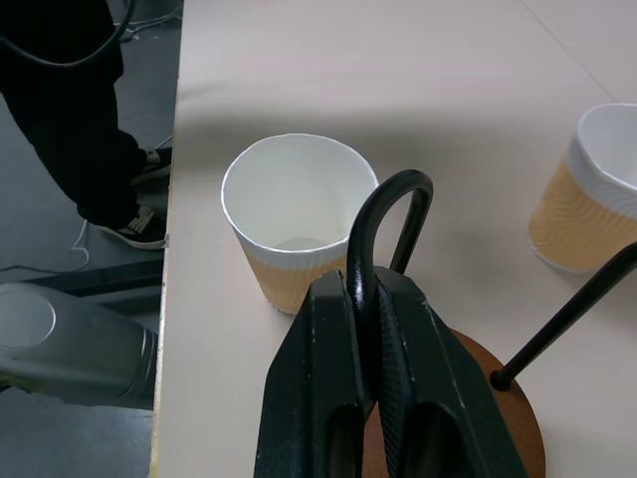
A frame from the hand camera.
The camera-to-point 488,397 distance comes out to 60 mm.
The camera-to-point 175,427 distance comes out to 207 mm.
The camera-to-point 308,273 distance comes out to 187 mm.
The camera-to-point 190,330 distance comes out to 236 mm.
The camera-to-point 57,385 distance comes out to 335 mm.
